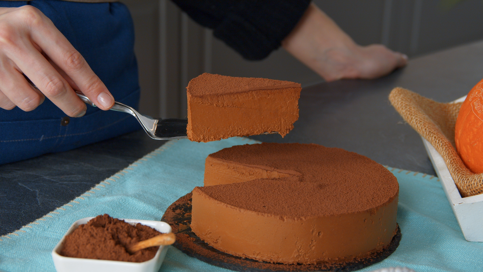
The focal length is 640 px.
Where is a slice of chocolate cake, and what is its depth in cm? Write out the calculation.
Position in the image: (239, 107)
Edge pixels: (188, 109), (297, 104)
Span in pixels = sqrt((297 - 188)^2 + (109 - 104)^2) = 109 px
Actual span ≈ 10.1 cm
Distance = focal length * actual span / span in pixels = 640 * 10.1 / 109 = 59.3 cm
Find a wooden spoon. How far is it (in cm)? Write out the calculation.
Position in the image: (153, 242)
Edge pixels: (126, 248), (175, 236)
Span in pixels = sqrt((175 - 126)^2 + (248 - 236)^2) = 50 px
Actual span ≈ 3.8 cm
Distance = focal length * actual span / span in pixels = 640 * 3.8 / 50 = 48.6 cm
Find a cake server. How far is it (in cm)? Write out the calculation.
Position in the image: (150, 122)
Edge pixels: (75, 92), (186, 136)
Span in pixels = sqrt((186 - 75)^2 + (136 - 92)^2) = 119 px
Actual span ≈ 11.8 cm
Distance = focal length * actual span / span in pixels = 640 * 11.8 / 119 = 63.5 cm
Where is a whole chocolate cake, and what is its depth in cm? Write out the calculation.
Position in the image: (295, 204)
Edge pixels: (193, 200), (396, 208)
Span in pixels = sqrt((396 - 193)^2 + (208 - 200)^2) = 203 px
Actual span ≈ 17.3 cm
Distance = focal length * actual span / span in pixels = 640 * 17.3 / 203 = 54.5 cm
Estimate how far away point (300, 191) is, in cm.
55.4
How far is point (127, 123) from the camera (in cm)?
83.3
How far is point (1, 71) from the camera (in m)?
0.588
